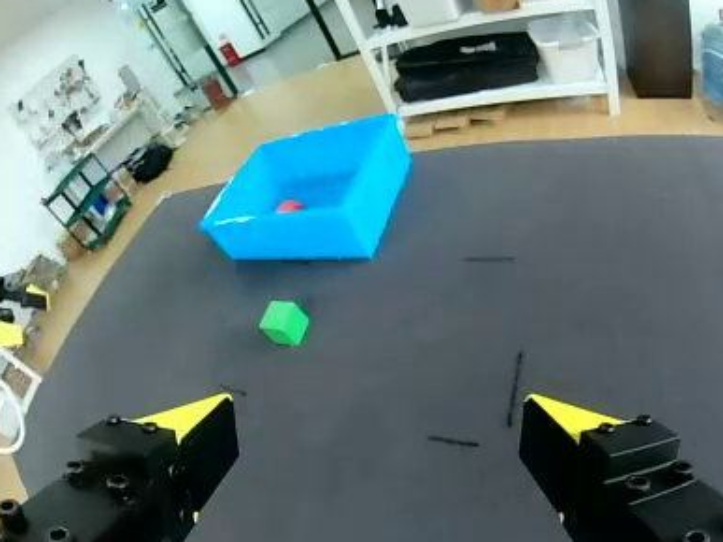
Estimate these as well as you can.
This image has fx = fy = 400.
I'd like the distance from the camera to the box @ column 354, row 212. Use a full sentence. The box @ column 354, row 212 appears at a camera distance of 36.8 centimeters.
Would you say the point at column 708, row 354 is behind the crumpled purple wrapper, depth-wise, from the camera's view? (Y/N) No crumpled purple wrapper in view, so I can't say.
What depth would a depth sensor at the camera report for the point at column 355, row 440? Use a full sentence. The point at column 355, row 440 has a depth from the camera of 28.3 centimeters.
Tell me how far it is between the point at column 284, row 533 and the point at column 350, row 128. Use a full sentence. The segment joining the point at column 284, row 533 and the point at column 350, row 128 has a length of 43.8 centimeters.
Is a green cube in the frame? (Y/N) Y.
